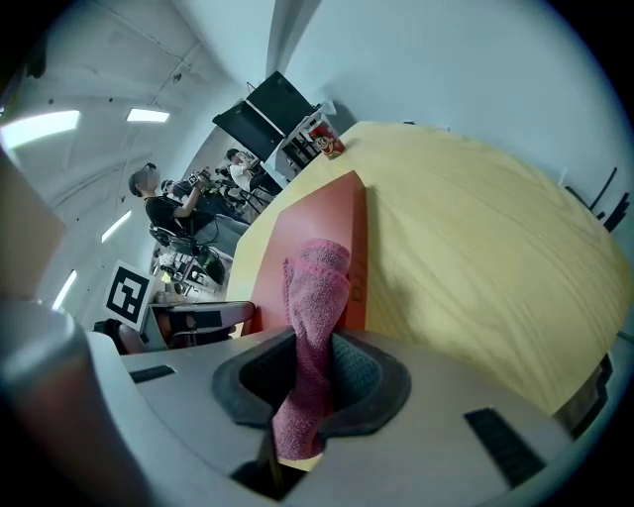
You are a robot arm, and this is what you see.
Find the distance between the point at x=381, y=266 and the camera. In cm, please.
14.2 cm
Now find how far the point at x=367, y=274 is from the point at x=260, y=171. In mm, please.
3192 mm
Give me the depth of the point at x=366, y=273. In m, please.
0.146 m
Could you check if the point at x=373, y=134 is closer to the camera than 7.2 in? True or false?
false
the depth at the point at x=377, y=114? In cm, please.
88.5 cm
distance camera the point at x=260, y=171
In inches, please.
106.1 in
